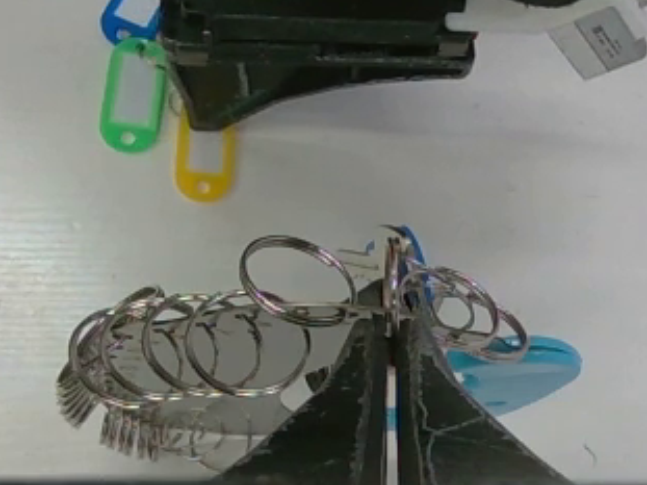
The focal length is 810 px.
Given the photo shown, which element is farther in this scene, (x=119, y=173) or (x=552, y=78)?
(x=552, y=78)

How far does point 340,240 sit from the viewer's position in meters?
0.340

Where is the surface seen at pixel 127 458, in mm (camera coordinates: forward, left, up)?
(293, 68, -76)

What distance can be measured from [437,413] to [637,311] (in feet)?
1.004

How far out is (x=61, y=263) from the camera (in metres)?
0.308

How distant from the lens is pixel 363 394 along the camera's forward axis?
105 millimetres

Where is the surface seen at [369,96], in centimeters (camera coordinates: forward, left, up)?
(36.7, -2.1, 6.6)

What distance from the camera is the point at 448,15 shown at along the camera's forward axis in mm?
240

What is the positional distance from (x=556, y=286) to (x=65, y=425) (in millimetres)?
213

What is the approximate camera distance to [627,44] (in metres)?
0.262

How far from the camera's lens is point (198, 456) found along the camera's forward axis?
29.6 cm

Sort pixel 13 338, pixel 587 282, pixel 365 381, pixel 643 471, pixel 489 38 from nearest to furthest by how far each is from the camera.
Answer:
1. pixel 365 381
2. pixel 13 338
3. pixel 643 471
4. pixel 587 282
5. pixel 489 38

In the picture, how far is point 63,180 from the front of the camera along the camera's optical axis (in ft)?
1.041

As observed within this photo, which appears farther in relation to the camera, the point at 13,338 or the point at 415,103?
the point at 415,103

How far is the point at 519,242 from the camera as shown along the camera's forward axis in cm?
36.5

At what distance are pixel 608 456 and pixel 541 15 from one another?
200mm

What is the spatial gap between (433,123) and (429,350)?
10.24 inches

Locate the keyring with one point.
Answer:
(198,344)
